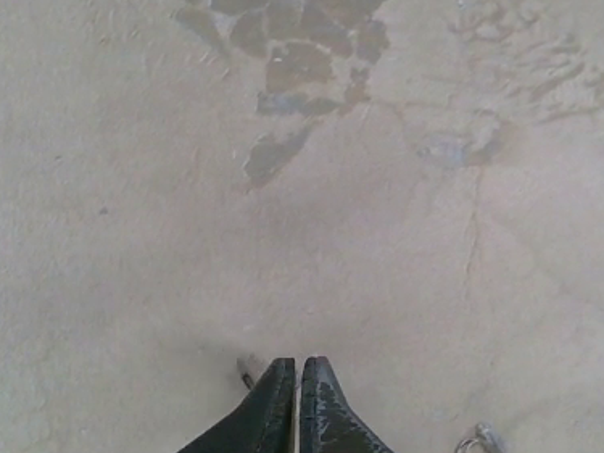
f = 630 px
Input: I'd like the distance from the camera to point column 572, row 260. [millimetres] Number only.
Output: 279
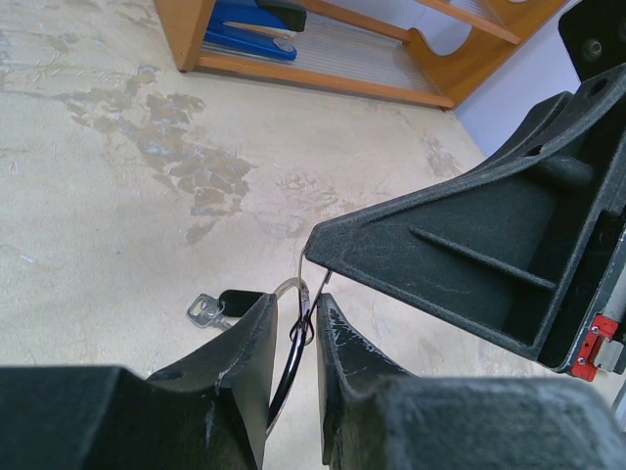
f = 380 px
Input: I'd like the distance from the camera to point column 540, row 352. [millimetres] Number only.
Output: 119
